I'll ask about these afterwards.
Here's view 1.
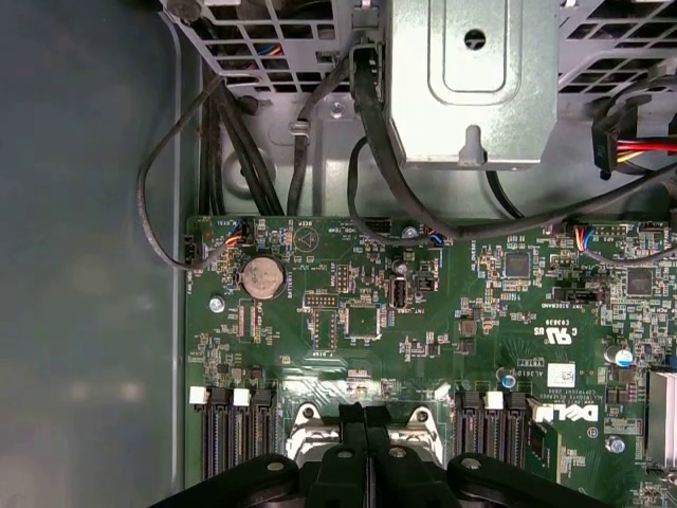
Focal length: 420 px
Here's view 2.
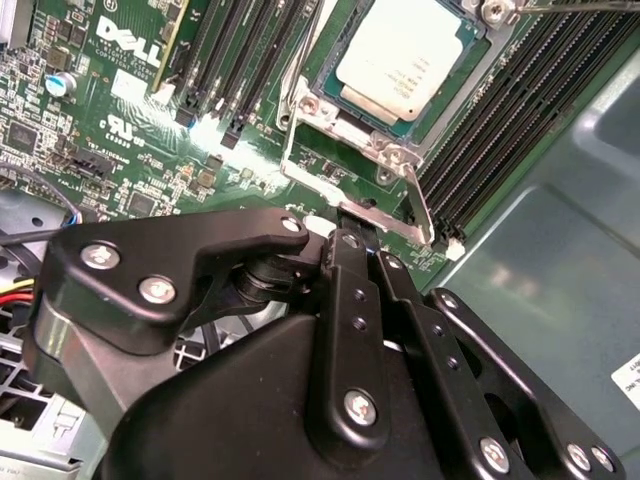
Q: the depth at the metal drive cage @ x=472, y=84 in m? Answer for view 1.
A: 0.12 metres.
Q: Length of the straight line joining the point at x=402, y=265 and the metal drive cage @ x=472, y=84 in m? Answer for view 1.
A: 0.09 metres.
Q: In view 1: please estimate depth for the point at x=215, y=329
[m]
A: 0.21 metres.
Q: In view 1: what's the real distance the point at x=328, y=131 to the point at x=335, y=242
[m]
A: 0.06 metres.
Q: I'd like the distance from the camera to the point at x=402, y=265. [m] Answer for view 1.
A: 0.19 metres.
